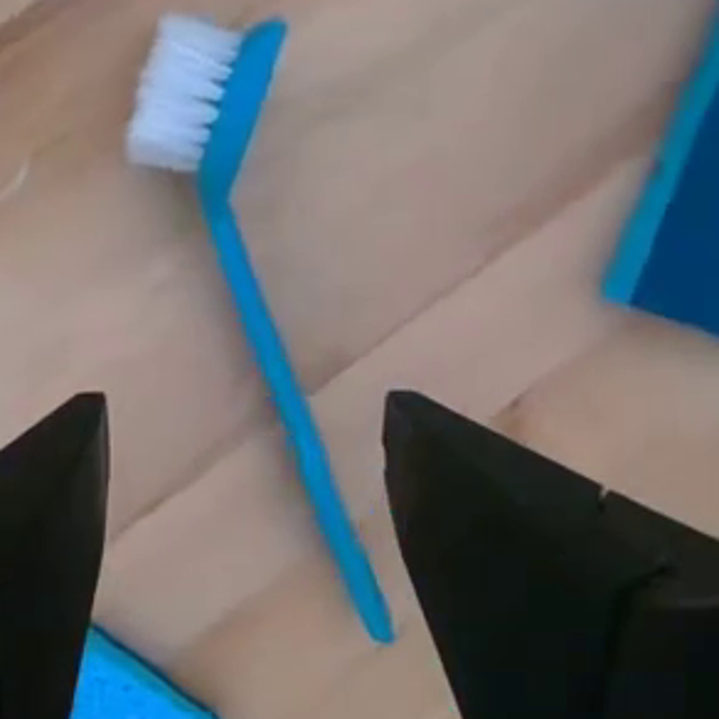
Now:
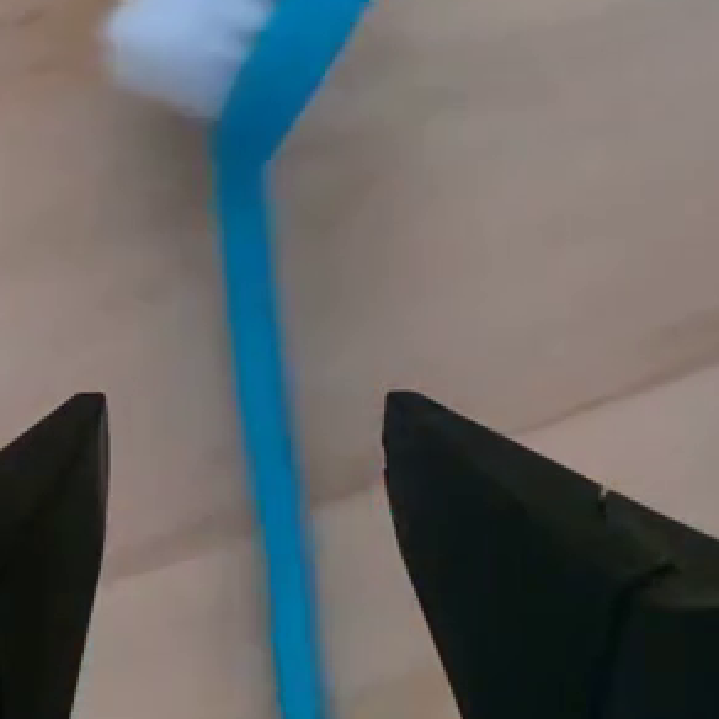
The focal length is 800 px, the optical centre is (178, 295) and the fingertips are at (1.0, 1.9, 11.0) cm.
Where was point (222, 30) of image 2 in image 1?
[189, 125]
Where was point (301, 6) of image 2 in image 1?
[230, 103]
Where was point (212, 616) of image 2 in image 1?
[254, 489]
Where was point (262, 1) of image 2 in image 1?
[207, 105]
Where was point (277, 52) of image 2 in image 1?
[222, 129]
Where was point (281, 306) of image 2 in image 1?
[257, 271]
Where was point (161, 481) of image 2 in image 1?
[204, 406]
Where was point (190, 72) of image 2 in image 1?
[175, 150]
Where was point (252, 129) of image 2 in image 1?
[218, 172]
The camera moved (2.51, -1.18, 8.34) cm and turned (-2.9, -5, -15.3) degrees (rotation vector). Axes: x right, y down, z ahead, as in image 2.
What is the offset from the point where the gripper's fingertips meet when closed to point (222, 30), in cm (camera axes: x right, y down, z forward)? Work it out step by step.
In image 1: (189, 125)
Lens distortion: small
With the camera's turn undone = (189, 125) rotated by (2.9, 5, 15.3) degrees = (310, 100)
Parallax in x = 310 - 222 = 88 px
Pixels from centre = 310 - 178 = 132 px
Depth = (focal length * move right - pixels from centre * move ahead) / parallax = (800 * 2.51 - 132 * 8.34) / 88 = (2008 - 1100.88) / 88 = 907.12 / 88 = 10.3 cm
Right of the camera = (x - centre x) * depth / focal length = (222 - 178) * 10.3 / 800 = 0.6 cm
Down from the camera = (y - centre y) * depth / focal length = (30 - 295) * 10.3 / 800 = -3.4 cm
From the fingertips = (right, down, depth) - fingertips = (0.6, -3.4, 10.3) - (1.0, 1.9, 11.0) = (-0.4, -5.3, -0.7) cm
Would the fingertips close on that exact spot? no
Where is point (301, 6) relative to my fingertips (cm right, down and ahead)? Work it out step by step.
In image 1: (230, 103)
Lens distortion: small
With the camera's turn undone = (230, 103) rotated by (2.9, 5, 15.3) degrees = (357, 88)
Parallax in y = 88 - 6 = 82 px
Pixels from centre = 88 - 295 = -207 px
Depth = (focal length * move down - pixels from centre * move ahead) / parallax = (800 * (-1.18) - (-207) * 8.34) / 82 = (-944 - (-1726.38)) / 82 = 782.38 / 82 = 9.5 cm
Right of the camera = (x - centre x) * depth / focal length = (301 - 178) * 9.5 / 800 = 1.5 cm
Down from the camera = (y - centre y) * depth / focal length = (6 - 295) * 9.5 / 800 = -3.4 cm
From the fingertips = (right, down, depth) - fingertips = (1.5, -3.4, 9.5) - (1.0, 1.9, 11.0) = (0.5, -5.3, -1.5) cm
Would the fingertips close on that exact spot? no
